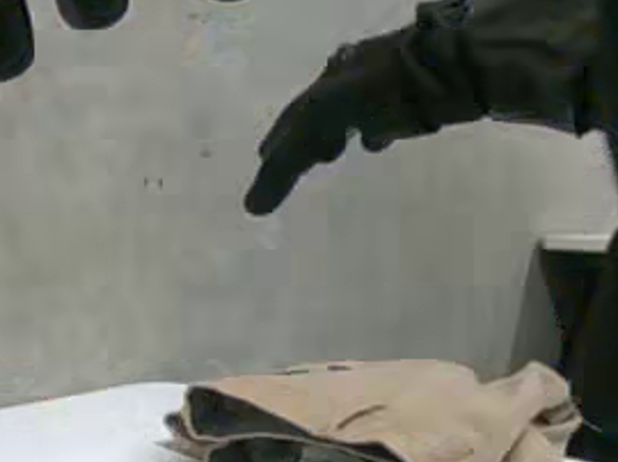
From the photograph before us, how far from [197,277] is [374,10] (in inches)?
18.33

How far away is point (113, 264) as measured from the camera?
0.893m

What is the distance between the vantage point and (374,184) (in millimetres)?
1268

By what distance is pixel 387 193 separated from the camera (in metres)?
1.298

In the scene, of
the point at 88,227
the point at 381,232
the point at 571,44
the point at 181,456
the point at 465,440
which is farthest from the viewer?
the point at 381,232

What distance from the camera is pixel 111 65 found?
87.7 cm

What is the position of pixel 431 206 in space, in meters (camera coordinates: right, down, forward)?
(0.186, -0.034, 1.405)

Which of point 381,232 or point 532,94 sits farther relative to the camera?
point 381,232

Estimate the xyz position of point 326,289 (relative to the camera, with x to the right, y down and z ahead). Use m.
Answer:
(0.021, 0.079, 1.194)

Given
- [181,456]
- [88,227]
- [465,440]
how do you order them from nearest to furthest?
[465,440] → [181,456] → [88,227]

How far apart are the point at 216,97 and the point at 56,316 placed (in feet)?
1.018

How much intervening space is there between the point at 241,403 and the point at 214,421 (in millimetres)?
24

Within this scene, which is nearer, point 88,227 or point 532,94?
point 532,94

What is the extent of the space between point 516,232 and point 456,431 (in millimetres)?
1196

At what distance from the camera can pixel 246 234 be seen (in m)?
1.055

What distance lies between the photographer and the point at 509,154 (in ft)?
5.273

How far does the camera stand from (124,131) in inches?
35.30

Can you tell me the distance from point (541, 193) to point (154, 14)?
1.017m

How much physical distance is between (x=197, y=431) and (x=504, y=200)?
44.91 inches

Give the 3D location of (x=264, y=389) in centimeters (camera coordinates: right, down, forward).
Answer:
(-2.8, 10.0, 55.4)

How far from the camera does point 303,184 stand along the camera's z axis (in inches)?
44.69

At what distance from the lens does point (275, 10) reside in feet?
3.515

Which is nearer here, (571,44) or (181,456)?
(571,44)
